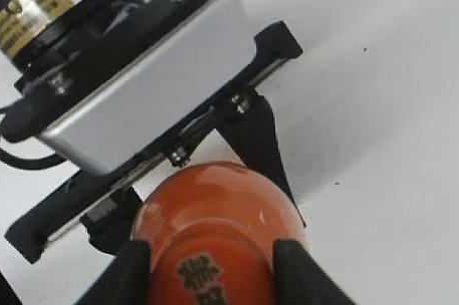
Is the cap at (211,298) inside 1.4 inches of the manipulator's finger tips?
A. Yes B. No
A. Yes

